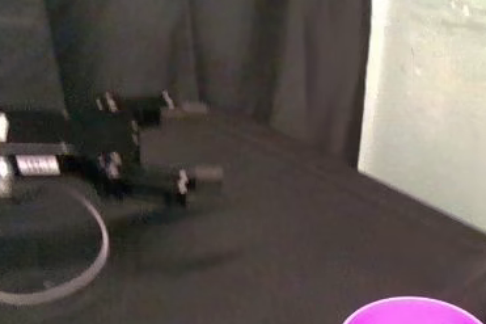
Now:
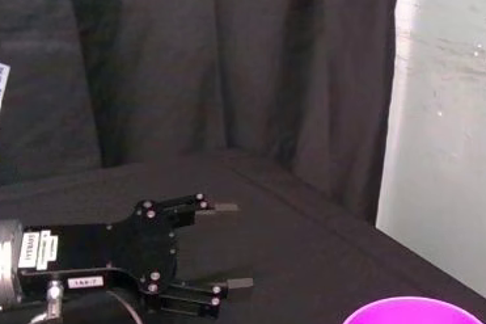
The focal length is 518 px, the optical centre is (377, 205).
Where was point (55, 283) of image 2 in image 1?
[3, 159]
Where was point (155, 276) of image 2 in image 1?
[115, 156]
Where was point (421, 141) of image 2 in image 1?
[399, 101]
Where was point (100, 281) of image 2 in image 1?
[54, 164]
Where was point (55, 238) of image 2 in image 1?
[4, 117]
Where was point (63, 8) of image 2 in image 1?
out of view
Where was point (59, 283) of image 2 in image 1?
[7, 160]
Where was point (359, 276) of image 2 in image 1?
[338, 206]
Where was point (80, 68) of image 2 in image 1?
[42, 8]
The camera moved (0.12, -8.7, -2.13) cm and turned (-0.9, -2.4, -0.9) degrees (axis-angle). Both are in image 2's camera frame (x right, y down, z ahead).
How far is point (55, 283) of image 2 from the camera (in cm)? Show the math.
Same point in image 1: (3, 159)
Lens distortion: small
Corrected for the turn = (3, 159) rotated by (0.9, 2.4, 0.9) degrees = (35, 147)
Parallax in y = 147 − 283 = -136 px
Pixels from centre = 147 − 205 = -58 px
Depth = (focal length × move down − pixels from centre × move ahead) ÷ parallax = (518 × (-8.7) − (-58) × (-2.13)) ÷ (-136) = (-4506.6 − 123.54) ÷ (-136) = -4630.14 ÷ (-136) = 34.0 cm
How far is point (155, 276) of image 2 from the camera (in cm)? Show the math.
Same point in image 1: (115, 156)
Lens distortion: small
Corrected for the turn = (115, 156) rotated by (0.9, 2.4, 0.9) degrees = (142, 145)
Parallax in y = 145 − 276 = -131 px
Pixels from centre = 145 − 205 = -60 px
Depth = (focal length × move down − pixels from centre × move ahead) ÷ parallax = (518 × (-8.7) − (-60) × (-2.13)) ÷ (-131) = (-4506.6 − 127.8) ÷ (-131) = -4634.4 ÷ (-131) = 35.4 cm
